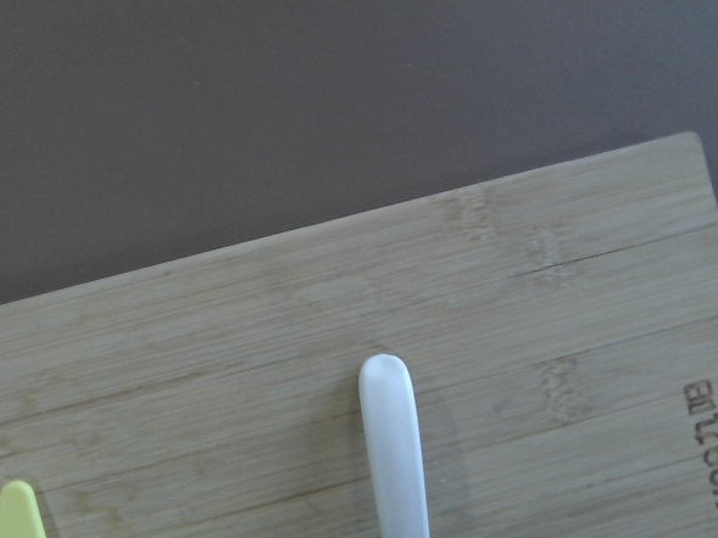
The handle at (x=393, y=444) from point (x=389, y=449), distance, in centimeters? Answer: Around 0.2 centimetres.
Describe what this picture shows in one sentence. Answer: A wooden board with dark lettering near its right edge lies on a dark grey surface, with a white handle-like object at the bottom and the tip of a yellow-green object in the bottom-left corner.
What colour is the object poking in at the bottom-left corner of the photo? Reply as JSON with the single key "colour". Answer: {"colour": "yellow-green"}
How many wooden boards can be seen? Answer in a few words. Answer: One wooden board
